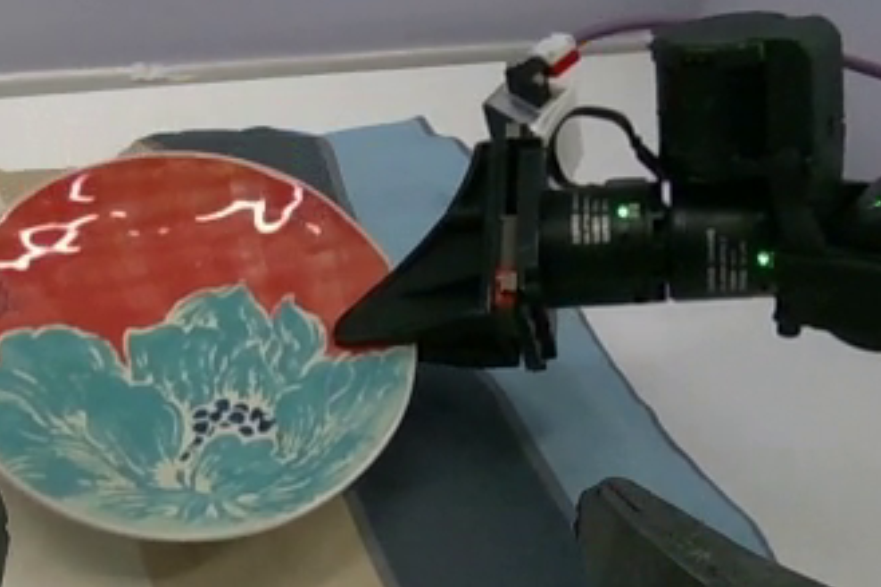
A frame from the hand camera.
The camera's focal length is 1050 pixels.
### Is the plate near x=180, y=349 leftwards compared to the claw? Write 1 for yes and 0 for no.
1

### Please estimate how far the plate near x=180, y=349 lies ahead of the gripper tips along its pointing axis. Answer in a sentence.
Looking down the gripper's axis, the fingertips are behind the plate near x=180, y=349 by 0.262 m.

